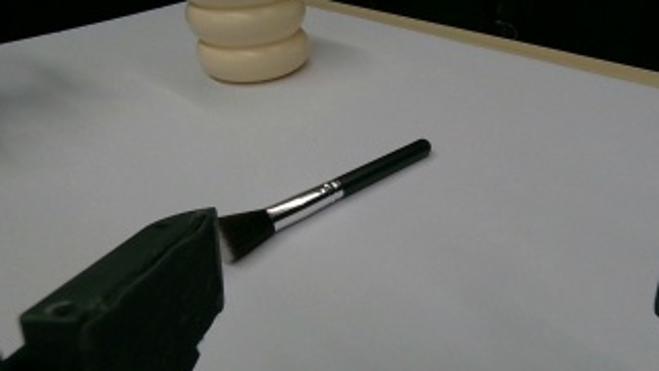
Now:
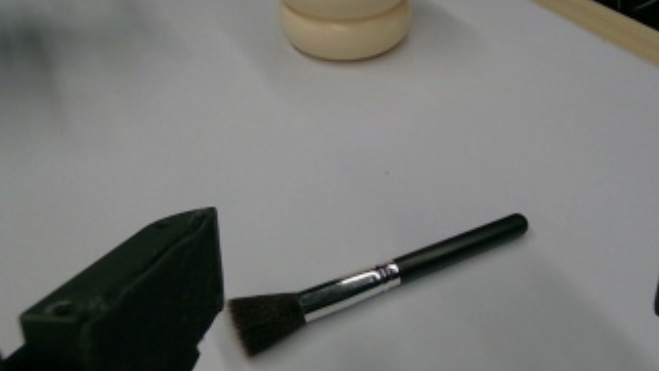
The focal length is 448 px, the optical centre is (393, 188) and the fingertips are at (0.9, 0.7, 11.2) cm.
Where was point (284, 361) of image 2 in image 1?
[262, 262]
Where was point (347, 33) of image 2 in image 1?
[257, 57]
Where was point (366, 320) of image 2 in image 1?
[322, 226]
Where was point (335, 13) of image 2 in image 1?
[245, 41]
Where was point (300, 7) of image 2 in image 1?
[214, 40]
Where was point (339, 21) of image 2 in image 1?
[249, 47]
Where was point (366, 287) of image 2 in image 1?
[317, 199]
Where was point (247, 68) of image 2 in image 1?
[174, 98]
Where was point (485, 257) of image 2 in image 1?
[404, 173]
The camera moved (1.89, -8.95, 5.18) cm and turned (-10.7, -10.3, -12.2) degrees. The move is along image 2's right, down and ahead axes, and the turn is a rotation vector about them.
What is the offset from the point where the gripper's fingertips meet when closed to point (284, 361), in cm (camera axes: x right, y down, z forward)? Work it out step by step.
Match in image 1: (262, 262)
Lens distortion: small
Without the rotation = (262, 262) rotated by (10.7, 10.3, 12.2) degrees = (343, 157)
Disparity in y = 157 - 361 = -204 px
Pixels from centre = 157 - 188 = -31 px
Depth = (focal length * move down - pixels from centre * move ahead) / disparity = (448 * (-8.95) - (-31) * 5.18) / (-204) = (-4009.6 - (-160.58)) / (-204) = -3849.02 / (-204) = 18.9 cm
Right of the camera = (x - centre x) * depth / focal length = (284 - 393) * 18.9 / 448 = -4.6 cm
Down from the camera = (y - centre y) * depth / focal length = (361 - 188) * 18.9 / 448 = 7.3 cm
From the fingertips = (right, down, depth) - fingertips = (-4.6, 7.3, 18.9) - (0.9, 0.7, 11.2) = (-5.5, 6.6, 7.7) cm
Between the fingers? no
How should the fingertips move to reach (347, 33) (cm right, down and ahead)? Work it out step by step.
Match in image 1: (257, 57)
Lens distortion: small
Without the rotation = (257, 57) rotated by (10.7, 10.3, 12.2) degrees = (374, -53)
Disparity in y = -53 - 33 = -86 px
Pixels from centre = -53 - 188 = -241 px
Depth = (focal length * move down - pixels from centre * move ahead) / disparity = (448 * (-8.95) - (-241) * 5.18) / (-86) = (-4009.6 - (-1248.38)) / (-86) = -2761.22 / (-86) = 32.1 cm
Right of the camera = (x - centre x) * depth / focal length = (347 - 393) * 32.1 / 448 = -3.3 cm
Down from the camera = (y - centre y) * depth / focal length = (33 - 188) * 32.1 / 448 = -11.1 cm
From the fingertips = (right, down, depth) - fingertips = (-3.3, -11.1, 32.1) - (0.9, 0.7, 11.2) = (-4.2, -11.8, 20.9) cm
Between the fingers? no
